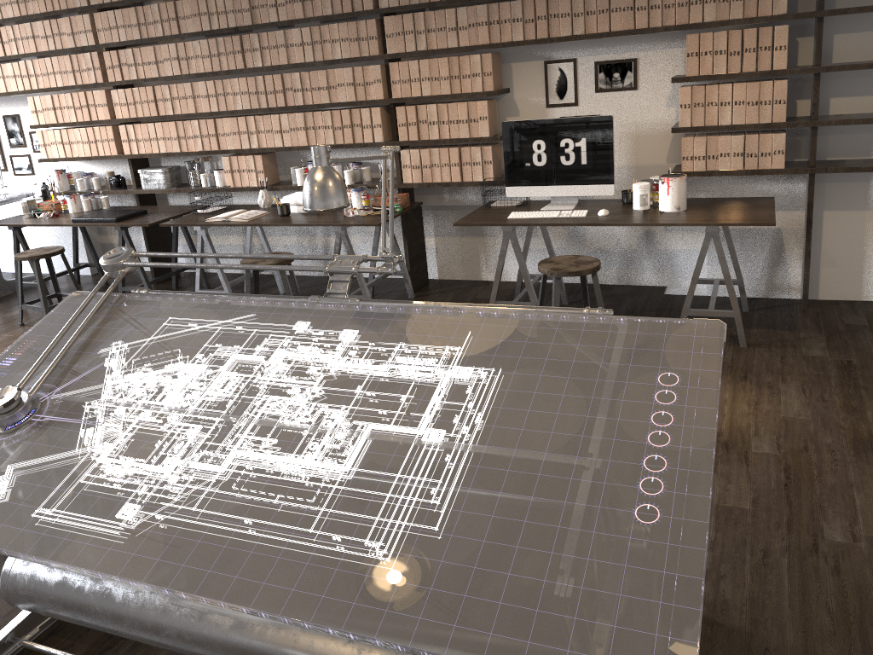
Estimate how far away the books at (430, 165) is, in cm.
497.9
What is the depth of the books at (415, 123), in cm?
492.9
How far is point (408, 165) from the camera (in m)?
5.005
